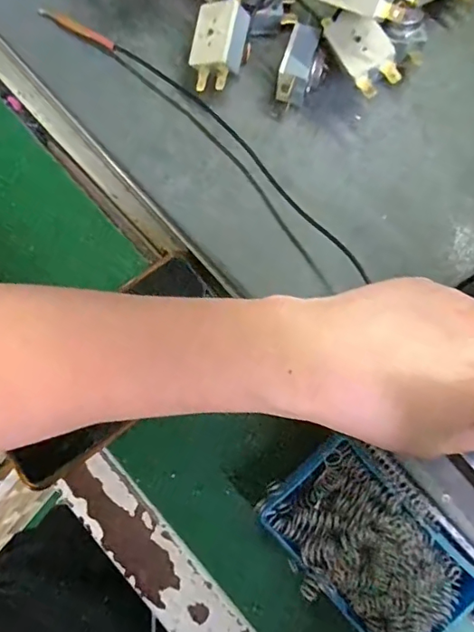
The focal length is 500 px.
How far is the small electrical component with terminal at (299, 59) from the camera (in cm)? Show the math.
Opposite edges: (315, 27), (288, 106)
True span ≈ 5.2 cm
Span in pixels = √((315 - 288)² + (106 - 27)²) = 83 px
Distance from the camera = focal length × true span / span in pixels = 500 × 5.2 / 83 = 31.3 cm
